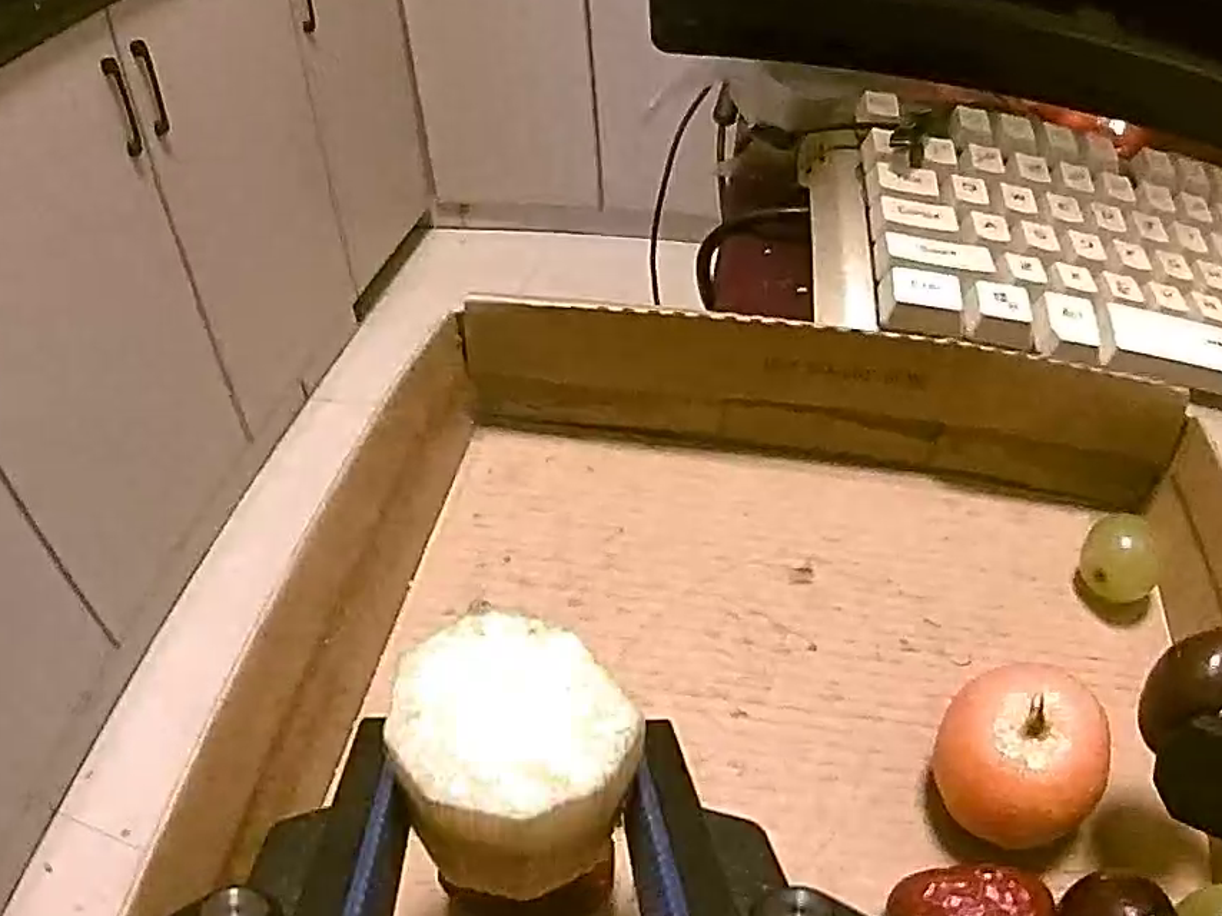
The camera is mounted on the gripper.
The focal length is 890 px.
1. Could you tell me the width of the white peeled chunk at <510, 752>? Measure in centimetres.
3.1 centimetres
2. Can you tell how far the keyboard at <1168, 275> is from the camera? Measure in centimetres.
Estimated at 23.5 centimetres.
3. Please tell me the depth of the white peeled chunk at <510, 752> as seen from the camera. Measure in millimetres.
Looks like 99 millimetres.
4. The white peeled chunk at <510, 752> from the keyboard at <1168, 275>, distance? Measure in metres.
Roughly 0.285 metres in a straight line.
